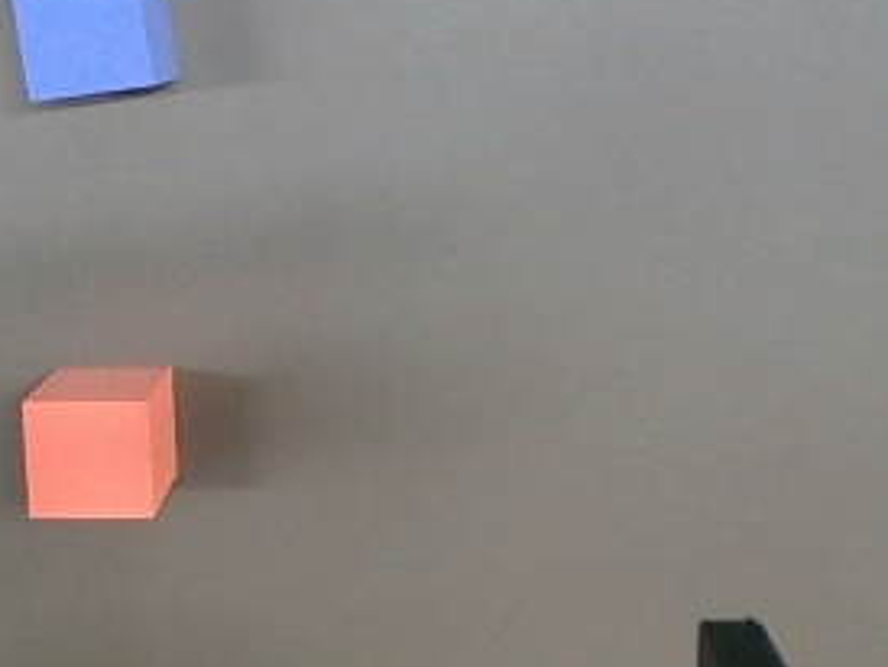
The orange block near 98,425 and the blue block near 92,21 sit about 196 millimeters from each other.
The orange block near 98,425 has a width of 71 millimeters.
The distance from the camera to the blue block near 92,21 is 584 millimeters.
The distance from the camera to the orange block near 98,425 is 612 millimeters.
